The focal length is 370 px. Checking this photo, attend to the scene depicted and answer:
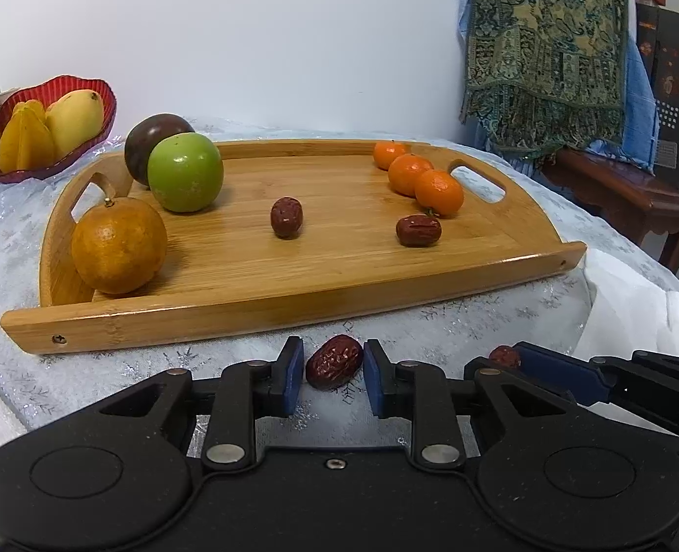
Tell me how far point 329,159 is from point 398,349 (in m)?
0.259

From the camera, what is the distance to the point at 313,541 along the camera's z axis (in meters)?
0.043

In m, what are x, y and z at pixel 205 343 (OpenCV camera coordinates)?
(-0.066, 0.034, 0.171)

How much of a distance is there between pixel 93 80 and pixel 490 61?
761 mm

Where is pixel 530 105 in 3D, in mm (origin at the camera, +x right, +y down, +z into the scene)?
(427, -373, 670)

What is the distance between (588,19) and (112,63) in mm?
1088

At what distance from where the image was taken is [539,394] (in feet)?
0.266

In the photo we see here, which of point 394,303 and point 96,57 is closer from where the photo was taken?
point 394,303

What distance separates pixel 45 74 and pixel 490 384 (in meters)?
0.792

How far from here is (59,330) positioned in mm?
132

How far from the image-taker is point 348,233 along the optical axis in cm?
25.7

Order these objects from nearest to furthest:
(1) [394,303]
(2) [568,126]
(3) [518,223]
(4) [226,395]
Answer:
1. (4) [226,395]
2. (1) [394,303]
3. (3) [518,223]
4. (2) [568,126]

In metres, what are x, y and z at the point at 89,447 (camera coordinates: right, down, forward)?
(-0.048, 0.034, 0.053)

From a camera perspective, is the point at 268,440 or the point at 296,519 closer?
the point at 296,519

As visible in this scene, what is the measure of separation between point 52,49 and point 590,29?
3.949 feet

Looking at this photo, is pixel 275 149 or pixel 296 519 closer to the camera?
pixel 296 519

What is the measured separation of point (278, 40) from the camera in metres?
0.576

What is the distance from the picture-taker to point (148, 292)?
0.179 metres

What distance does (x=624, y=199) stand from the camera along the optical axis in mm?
536

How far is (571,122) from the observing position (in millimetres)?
720

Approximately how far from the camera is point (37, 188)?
29.1 cm

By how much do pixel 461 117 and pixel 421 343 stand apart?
69.5 cm

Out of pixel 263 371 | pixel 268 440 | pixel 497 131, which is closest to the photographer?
pixel 263 371
